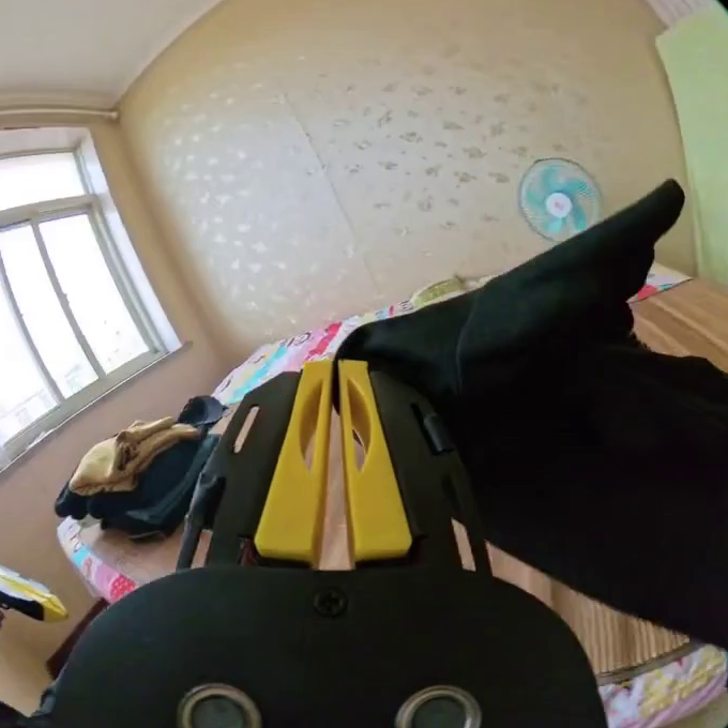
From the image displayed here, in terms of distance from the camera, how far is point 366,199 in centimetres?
156.6

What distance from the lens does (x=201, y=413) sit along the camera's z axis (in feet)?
4.09

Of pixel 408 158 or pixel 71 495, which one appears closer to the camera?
pixel 71 495

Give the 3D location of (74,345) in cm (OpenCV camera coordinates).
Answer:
(-188.7, -13.6, 137.0)

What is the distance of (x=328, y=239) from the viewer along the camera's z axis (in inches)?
67.22

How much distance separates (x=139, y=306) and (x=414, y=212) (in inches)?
81.20

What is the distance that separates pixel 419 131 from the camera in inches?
53.12

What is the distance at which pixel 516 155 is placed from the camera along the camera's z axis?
130.3 cm

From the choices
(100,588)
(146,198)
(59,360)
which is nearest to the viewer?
(100,588)

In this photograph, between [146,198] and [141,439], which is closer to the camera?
[141,439]

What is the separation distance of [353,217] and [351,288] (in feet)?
1.41

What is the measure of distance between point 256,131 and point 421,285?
1416 millimetres

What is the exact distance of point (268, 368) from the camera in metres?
1.60

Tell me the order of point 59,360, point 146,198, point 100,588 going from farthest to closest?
point 146,198 → point 59,360 → point 100,588

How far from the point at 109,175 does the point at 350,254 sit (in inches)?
79.55

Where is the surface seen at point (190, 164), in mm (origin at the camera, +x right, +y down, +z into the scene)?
(-1178, -1423, 1593)

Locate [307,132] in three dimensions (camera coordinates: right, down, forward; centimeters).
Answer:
(-29.1, -136.2, 142.8)

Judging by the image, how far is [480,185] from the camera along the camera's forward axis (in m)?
1.42

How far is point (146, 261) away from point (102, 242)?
1.489 ft

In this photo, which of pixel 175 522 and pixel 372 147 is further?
pixel 372 147

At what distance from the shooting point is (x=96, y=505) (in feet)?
1.78

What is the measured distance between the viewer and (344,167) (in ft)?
4.93

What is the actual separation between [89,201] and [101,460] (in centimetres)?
226.2
